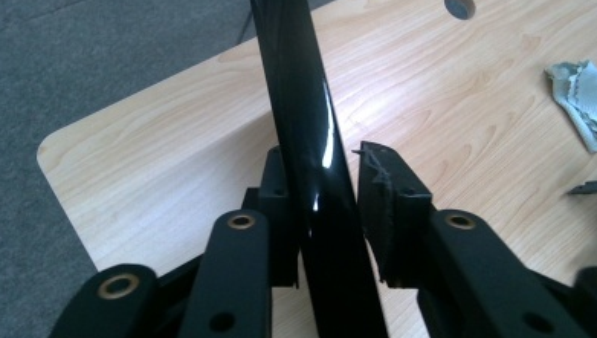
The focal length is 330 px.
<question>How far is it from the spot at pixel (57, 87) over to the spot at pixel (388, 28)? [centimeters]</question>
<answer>97.7 centimeters</answer>
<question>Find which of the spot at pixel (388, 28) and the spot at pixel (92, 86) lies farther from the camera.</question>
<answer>the spot at pixel (92, 86)</answer>
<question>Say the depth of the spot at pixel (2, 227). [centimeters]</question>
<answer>85.4 centimeters</answer>
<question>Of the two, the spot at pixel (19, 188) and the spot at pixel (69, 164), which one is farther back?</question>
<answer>the spot at pixel (19, 188)</answer>
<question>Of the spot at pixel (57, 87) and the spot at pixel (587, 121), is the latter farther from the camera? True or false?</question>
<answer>false</answer>
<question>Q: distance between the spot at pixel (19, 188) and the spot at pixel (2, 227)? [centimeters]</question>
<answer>10.3 centimeters</answer>
